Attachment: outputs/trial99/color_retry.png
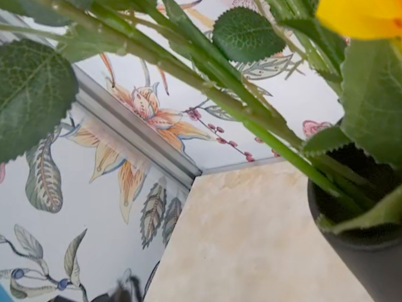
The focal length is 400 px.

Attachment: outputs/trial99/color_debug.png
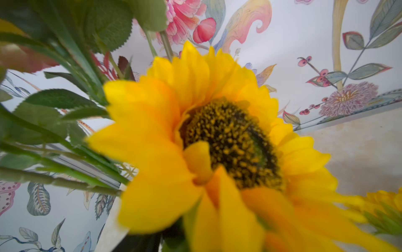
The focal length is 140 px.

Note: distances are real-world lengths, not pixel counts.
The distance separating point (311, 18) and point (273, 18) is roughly 0.054 m.
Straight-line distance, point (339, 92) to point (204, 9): 0.292 m.
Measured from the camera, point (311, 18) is 0.201 m away.
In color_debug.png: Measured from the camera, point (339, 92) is 0.272 m away.
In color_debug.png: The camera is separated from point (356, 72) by 0.245 m.
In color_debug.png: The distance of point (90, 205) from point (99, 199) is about 0.031 m.
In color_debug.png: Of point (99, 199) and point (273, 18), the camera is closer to point (273, 18).
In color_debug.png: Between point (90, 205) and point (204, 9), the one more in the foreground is point (204, 9).
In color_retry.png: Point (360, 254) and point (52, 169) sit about 0.516 m from each other.
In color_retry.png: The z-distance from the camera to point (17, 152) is 0.145 m.
